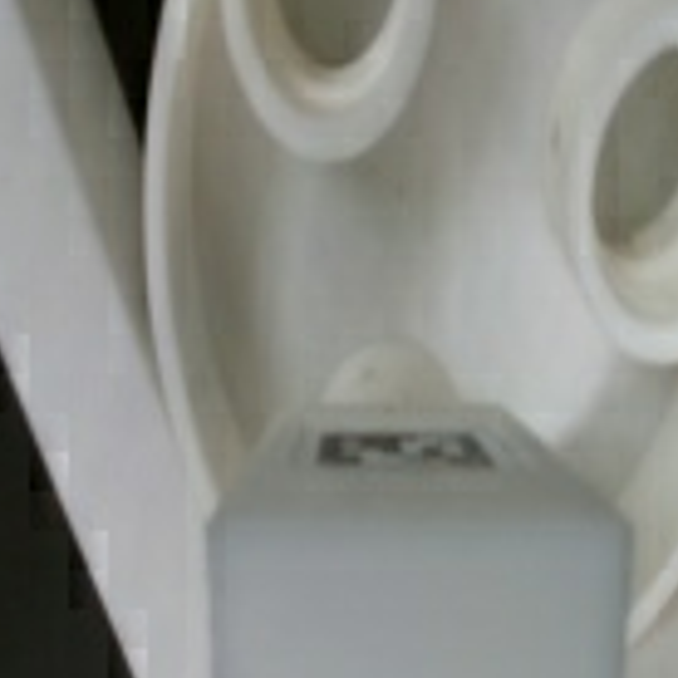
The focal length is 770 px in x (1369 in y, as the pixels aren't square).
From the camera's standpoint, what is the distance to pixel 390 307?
14.7cm

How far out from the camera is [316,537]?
0.066 meters

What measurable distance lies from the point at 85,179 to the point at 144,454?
2.7cm

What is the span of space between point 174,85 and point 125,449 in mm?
35

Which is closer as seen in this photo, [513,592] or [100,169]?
[513,592]

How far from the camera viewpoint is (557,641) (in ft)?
0.220

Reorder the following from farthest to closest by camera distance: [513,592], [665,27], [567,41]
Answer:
[567,41] → [665,27] → [513,592]

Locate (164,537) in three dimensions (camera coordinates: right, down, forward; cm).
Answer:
(-3.0, 1.9, 13.2)

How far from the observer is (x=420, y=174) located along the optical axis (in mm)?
142

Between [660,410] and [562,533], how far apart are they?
3.51 inches

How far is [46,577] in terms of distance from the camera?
0.547ft

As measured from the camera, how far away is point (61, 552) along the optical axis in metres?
0.165

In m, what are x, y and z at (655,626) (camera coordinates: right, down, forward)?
(0.057, 0.029, 0.137)

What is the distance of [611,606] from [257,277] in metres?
0.089

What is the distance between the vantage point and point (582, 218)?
12.0 centimetres

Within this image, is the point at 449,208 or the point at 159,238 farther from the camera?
the point at 449,208

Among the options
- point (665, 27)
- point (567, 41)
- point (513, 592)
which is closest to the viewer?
point (513, 592)

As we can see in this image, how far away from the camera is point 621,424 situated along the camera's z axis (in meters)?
0.148

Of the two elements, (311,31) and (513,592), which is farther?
(311,31)

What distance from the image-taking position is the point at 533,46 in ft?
0.449

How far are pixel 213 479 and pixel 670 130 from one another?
88mm

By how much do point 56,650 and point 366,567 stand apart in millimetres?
125

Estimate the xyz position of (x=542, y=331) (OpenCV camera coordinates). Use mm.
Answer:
(39, -1, 146)
